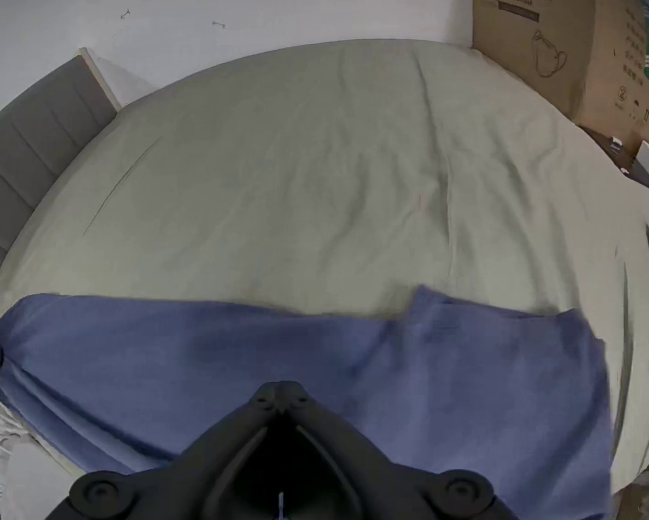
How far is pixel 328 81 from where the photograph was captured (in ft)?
1.457

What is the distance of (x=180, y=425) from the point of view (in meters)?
0.137

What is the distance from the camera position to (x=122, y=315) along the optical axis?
196 mm

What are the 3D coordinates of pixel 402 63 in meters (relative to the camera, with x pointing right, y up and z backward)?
(0.202, 0.457, -0.493)

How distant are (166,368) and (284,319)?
0.330 ft

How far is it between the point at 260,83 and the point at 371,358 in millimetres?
592

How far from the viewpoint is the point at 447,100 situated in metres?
0.361

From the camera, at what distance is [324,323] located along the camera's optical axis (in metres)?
0.177

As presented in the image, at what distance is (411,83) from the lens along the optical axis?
1.339ft

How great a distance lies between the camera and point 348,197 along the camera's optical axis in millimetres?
248

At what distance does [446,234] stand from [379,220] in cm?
6.0

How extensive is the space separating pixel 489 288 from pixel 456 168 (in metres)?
0.146

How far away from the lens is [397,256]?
0.675 ft

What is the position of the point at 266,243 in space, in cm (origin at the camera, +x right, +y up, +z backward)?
(-5.1, 1.5, -22.7)

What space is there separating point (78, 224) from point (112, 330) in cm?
28.3

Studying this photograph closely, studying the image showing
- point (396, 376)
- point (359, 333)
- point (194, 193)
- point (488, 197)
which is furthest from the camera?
point (194, 193)

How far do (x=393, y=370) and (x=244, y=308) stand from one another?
11.7 centimetres

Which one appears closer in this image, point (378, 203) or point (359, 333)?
point (359, 333)

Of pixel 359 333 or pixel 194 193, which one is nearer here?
pixel 359 333

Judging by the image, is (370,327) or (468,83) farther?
(468,83)

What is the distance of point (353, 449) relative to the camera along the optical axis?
60 mm

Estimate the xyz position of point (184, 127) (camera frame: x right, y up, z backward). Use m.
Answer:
(-0.260, 0.267, -0.421)

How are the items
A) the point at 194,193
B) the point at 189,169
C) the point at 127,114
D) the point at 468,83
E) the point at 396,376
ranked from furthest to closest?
the point at 127,114 → the point at 468,83 → the point at 189,169 → the point at 194,193 → the point at 396,376
